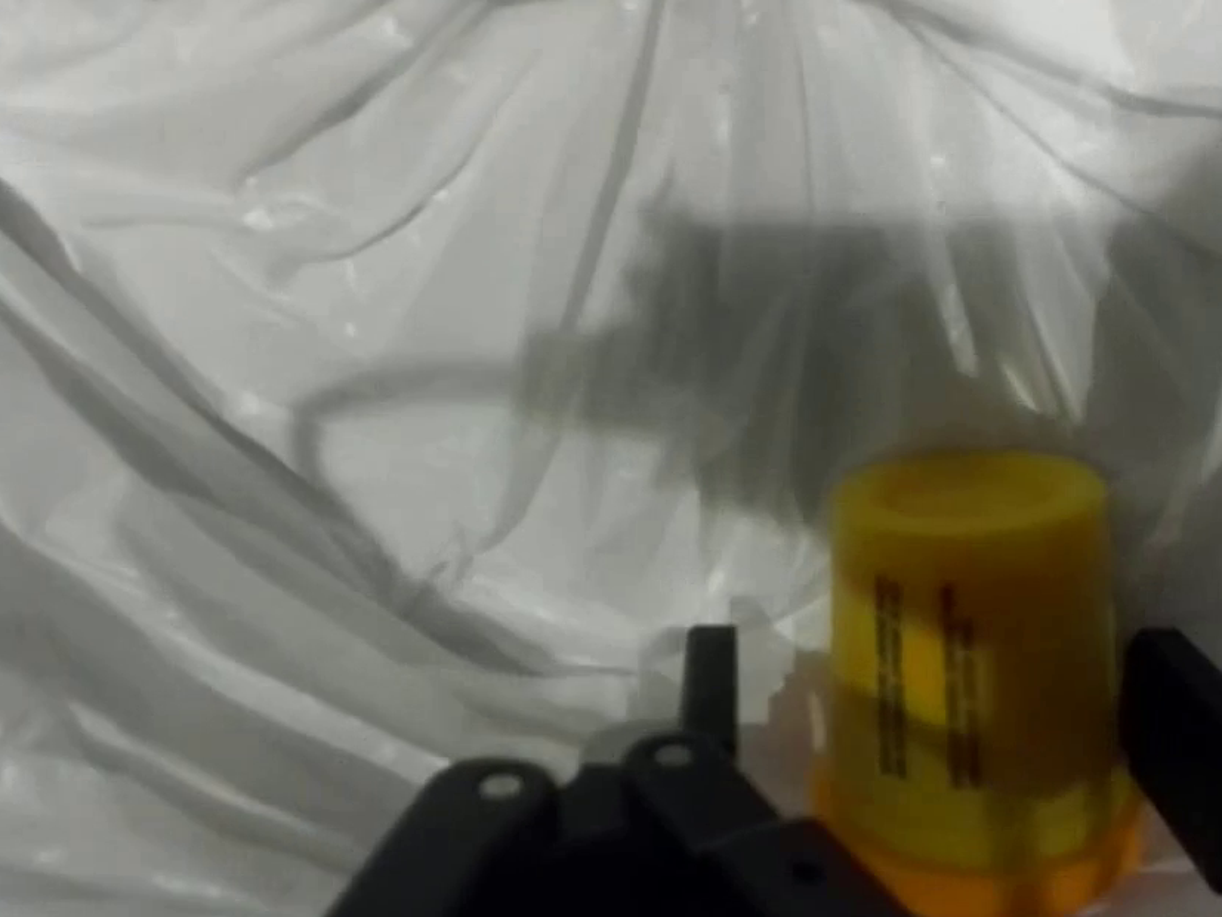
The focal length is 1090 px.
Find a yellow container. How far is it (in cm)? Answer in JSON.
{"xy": [972, 789], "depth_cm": 14.0}
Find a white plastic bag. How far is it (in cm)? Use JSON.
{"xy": [367, 330], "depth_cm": 17.1}
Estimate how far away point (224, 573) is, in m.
0.190
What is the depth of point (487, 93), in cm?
15.6
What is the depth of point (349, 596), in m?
0.190
